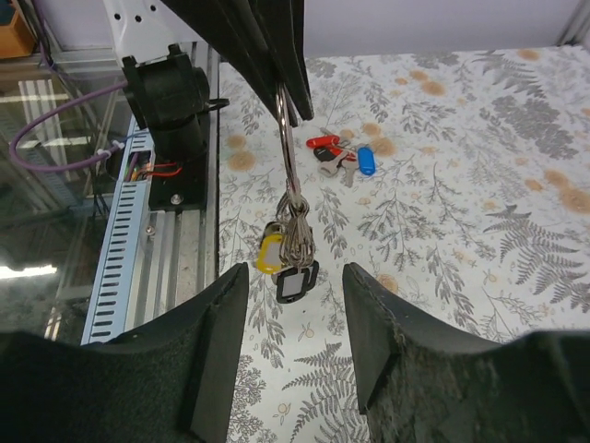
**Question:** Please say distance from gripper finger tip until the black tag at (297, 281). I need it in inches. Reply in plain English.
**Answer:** That's about 3.8 in.

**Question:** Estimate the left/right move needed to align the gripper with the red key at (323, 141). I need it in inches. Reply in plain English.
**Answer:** Around 1.4 in right.

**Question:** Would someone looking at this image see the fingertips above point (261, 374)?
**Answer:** Yes.

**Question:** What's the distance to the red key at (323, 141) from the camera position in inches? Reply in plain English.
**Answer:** I'd say 20.2 in.

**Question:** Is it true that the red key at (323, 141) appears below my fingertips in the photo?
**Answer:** No.

